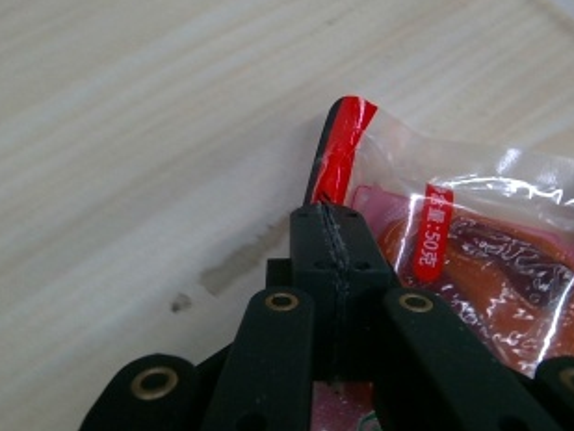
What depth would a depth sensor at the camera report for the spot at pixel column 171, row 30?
15.6 centimetres
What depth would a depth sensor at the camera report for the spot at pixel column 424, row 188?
11.0 centimetres
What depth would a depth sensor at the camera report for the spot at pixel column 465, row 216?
10.5 centimetres
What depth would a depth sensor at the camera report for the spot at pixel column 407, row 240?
10.3 centimetres
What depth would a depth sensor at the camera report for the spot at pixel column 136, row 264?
12.7 centimetres
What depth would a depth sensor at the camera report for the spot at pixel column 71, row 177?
13.7 centimetres
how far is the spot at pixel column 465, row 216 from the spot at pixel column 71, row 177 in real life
12.5 centimetres
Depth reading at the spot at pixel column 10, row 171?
13.9 centimetres
